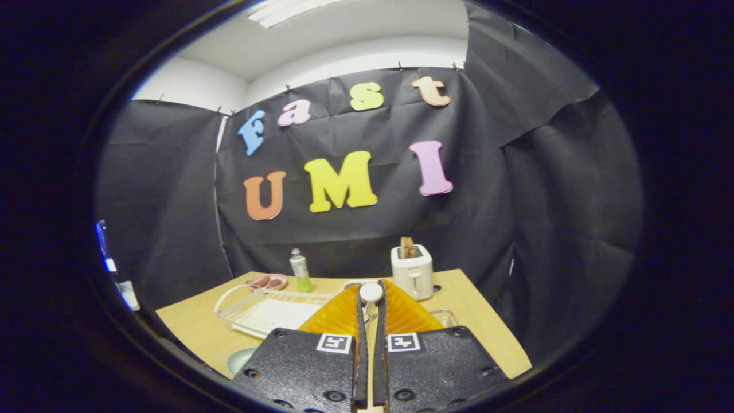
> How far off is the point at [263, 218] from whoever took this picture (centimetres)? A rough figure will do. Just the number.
93
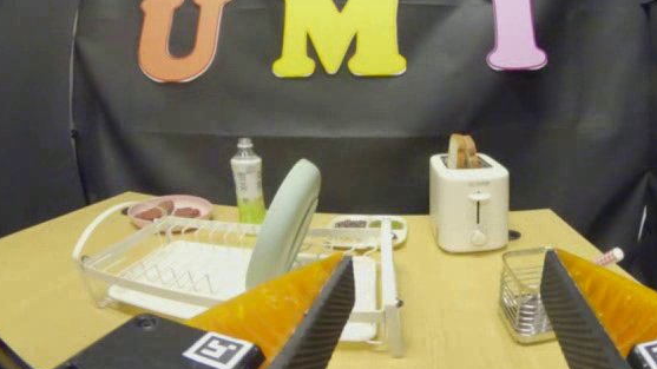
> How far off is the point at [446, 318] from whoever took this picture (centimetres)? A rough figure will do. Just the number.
43
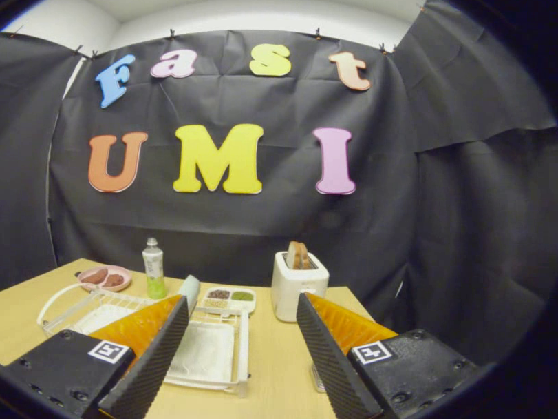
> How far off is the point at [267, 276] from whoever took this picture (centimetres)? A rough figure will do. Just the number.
85
